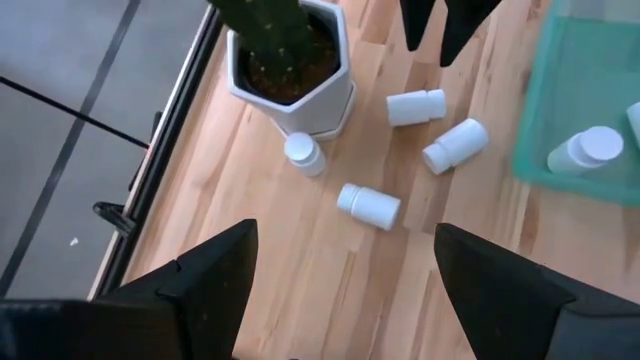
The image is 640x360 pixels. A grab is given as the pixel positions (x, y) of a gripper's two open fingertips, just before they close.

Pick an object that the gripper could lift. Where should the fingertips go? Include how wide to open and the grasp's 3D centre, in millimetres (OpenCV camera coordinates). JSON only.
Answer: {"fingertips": [[566, 125], [612, 177]], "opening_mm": 70, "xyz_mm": [286, -35, 343]}

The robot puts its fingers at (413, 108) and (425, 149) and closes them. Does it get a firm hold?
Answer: No

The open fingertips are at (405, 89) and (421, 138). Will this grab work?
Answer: Yes

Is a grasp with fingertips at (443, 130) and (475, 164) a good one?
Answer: Yes

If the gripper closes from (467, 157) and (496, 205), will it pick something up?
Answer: No

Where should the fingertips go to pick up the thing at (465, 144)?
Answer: [[437, 133], [467, 170]]

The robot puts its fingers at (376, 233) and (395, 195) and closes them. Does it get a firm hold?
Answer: Yes

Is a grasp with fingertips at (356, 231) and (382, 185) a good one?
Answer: Yes

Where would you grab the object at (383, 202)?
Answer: [[359, 229], [377, 186]]

